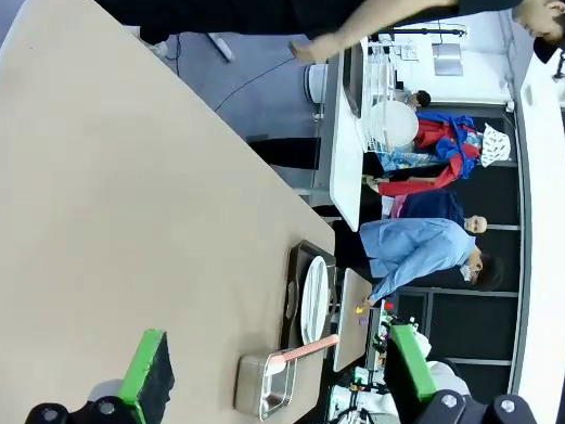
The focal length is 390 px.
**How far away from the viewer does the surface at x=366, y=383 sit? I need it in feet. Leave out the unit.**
8

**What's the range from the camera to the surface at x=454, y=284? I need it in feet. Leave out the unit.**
14

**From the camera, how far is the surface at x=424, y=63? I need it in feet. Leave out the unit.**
12

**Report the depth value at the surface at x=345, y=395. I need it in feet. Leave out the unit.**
7

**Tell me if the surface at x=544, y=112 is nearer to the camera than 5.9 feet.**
nope

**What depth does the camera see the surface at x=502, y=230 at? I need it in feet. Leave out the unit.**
13

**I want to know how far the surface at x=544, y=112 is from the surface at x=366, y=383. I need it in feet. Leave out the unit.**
12

